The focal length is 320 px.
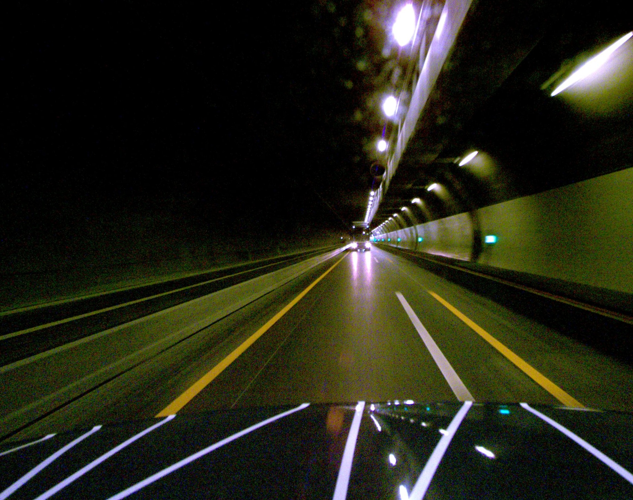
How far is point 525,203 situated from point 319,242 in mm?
62964

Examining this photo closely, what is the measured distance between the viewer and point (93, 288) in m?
13.0

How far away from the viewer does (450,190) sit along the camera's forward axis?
716 inches

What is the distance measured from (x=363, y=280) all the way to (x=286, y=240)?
101 feet

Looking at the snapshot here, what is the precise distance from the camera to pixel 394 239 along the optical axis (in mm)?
64215

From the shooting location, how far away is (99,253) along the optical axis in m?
13.8

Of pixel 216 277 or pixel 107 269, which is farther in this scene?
pixel 216 277

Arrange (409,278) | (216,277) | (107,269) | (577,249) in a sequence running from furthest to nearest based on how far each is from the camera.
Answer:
(216,277), (107,269), (409,278), (577,249)

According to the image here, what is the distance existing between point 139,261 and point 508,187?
53.9 ft

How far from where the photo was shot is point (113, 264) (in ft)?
47.0

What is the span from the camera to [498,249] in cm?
1404

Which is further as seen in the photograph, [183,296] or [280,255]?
[280,255]

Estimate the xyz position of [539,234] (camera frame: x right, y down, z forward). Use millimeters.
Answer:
(8209, -549, 10527)

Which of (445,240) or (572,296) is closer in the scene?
(572,296)

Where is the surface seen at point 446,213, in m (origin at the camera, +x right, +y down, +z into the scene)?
(9.57, -2.67, 21.85)

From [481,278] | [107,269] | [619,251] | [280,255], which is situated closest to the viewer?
[619,251]

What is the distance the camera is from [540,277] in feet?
33.6

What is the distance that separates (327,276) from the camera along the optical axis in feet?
47.9

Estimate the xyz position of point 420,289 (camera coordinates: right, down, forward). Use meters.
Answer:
(3.50, 1.30, 10.09)

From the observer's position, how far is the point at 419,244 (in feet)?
115

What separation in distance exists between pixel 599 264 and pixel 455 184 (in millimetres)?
10201

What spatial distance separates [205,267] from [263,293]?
1290 centimetres

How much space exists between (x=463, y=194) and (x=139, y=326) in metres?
15.9
